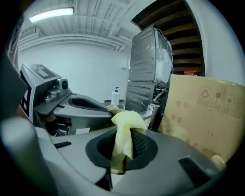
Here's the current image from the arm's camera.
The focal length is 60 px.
Q1. How far does the camera sit from the point at <167, 79> in feet? No need to be exact. Leave out the unit.
A1. 2

Q2. What's the camera's distance to the point at <93, 50> in feet? No need to be exact. Leave out the unit.
A2. 5

Q3. How far apart, point to point, are the point at <110, 72> and the point at <88, 89> in feet? No need to be exact. Leave out the unit.
A3. 4

Q4. Estimate the distance from the camera to the point at <88, 89>. Report lengths in feet. No need to be exact. Leave out the unit.
A4. 6

Q5. How far into the scene is the point at <77, 59>, counting from the camera in feet? No need to be exact. Leave out the unit.
A5. 5

Q6. How far are the point at <93, 50> and the point at <77, 59> from each other in feet? No need to be exact. Leave out the unit.
A6. 2

Q7. Camera-to-point at <84, 91> range in feet? No need to be exact. Leave out the unit.
A7. 6

Q8. Taking depth into account, what's the distance between the point at <84, 91> and the point at <167, 79> in feet? No need to be exact. Leave out the unit.
A8. 7

